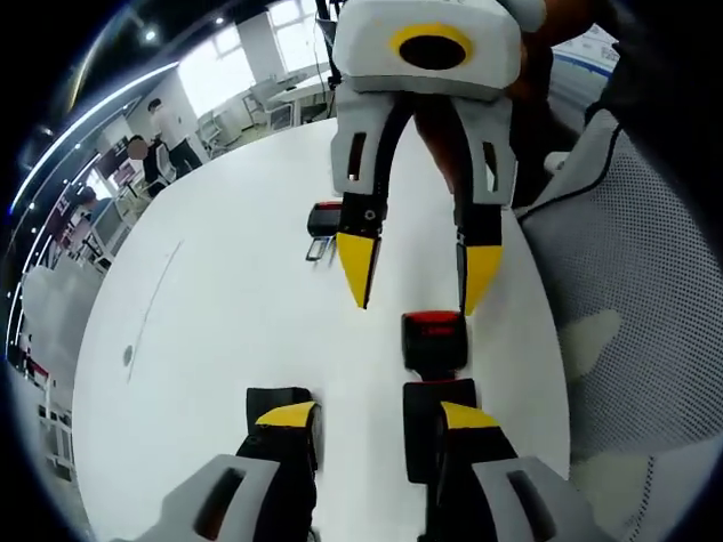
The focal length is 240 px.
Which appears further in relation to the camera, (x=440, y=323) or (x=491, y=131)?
(x=440, y=323)

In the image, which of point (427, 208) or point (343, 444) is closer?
point (343, 444)

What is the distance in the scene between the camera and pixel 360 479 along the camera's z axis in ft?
0.430

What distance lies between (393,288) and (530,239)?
17.6cm

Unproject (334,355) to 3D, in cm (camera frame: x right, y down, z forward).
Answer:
(-2.4, 7.2, 19.7)

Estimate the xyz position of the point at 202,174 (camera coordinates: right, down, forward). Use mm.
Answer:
(-504, -314, 604)

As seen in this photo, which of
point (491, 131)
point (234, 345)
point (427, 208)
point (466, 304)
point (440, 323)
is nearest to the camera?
point (491, 131)

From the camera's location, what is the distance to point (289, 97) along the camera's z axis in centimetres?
162.6

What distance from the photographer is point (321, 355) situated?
7.83 inches

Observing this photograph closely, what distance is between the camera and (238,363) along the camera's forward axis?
20.9cm

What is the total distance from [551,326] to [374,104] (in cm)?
22.3

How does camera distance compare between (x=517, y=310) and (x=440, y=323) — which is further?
(x=517, y=310)

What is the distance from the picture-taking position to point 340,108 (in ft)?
0.365

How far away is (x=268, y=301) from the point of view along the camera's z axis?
24.5cm

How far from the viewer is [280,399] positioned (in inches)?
5.98

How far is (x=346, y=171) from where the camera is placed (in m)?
0.123

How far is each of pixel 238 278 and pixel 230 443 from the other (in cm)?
19.1

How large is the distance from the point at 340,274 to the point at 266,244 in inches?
4.84

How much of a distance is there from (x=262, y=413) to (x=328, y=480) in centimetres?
7.4

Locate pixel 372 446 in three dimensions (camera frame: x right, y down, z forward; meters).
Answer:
(0.007, 0.131, 0.146)

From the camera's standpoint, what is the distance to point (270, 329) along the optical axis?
224mm

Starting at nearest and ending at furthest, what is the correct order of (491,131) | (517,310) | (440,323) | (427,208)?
1. (491,131)
2. (440,323)
3. (517,310)
4. (427,208)
